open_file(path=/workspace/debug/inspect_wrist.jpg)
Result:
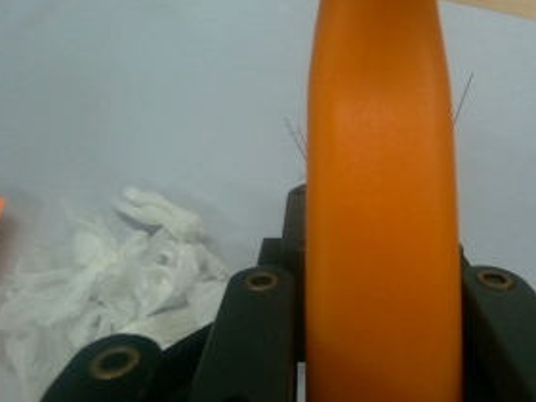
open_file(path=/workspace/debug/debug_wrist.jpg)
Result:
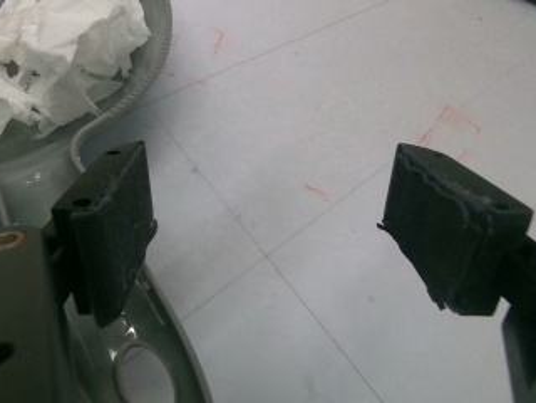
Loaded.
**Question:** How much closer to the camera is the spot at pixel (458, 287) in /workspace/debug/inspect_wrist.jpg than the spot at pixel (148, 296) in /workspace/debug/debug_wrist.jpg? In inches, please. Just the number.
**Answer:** 2.3

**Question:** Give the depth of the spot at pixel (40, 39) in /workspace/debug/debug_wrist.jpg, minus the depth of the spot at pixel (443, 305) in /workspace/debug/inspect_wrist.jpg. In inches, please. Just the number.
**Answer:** 2.5

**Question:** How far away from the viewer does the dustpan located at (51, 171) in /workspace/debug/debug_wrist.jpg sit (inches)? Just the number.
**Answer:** 5.6

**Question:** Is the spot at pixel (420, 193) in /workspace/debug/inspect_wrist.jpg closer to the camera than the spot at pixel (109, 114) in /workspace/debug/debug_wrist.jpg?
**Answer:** yep

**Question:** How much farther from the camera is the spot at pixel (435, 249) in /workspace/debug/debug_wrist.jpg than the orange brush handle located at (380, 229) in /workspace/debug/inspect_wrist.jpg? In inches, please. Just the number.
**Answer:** 1.0

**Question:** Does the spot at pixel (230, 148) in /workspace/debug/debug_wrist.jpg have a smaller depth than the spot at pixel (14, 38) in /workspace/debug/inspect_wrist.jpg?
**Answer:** yep

